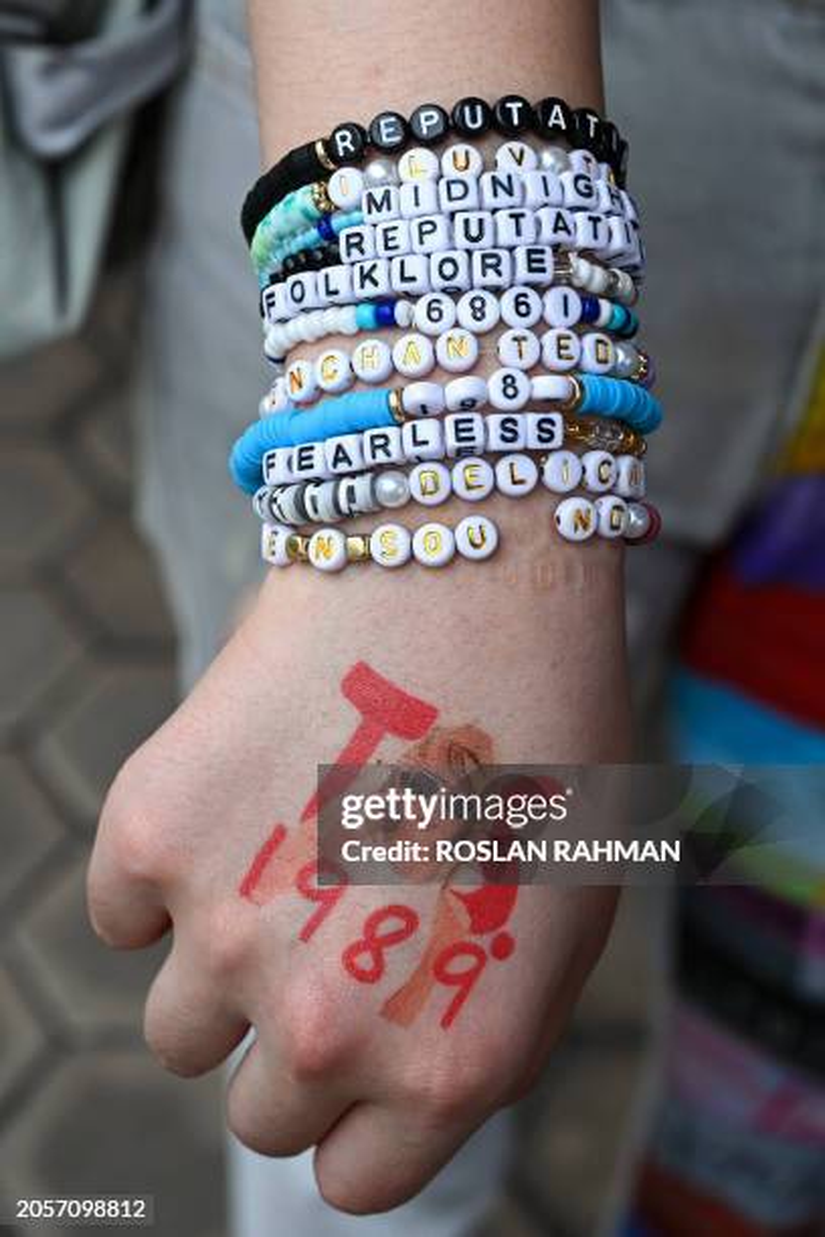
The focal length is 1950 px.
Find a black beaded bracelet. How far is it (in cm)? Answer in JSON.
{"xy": [435, 132], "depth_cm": 31.6}
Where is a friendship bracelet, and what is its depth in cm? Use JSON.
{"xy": [451, 540], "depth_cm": 31.5}
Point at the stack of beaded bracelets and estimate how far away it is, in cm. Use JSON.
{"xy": [441, 318], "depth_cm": 31.9}
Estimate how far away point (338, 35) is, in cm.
32.1
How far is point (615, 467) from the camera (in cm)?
32.9
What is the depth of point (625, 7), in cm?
39.0
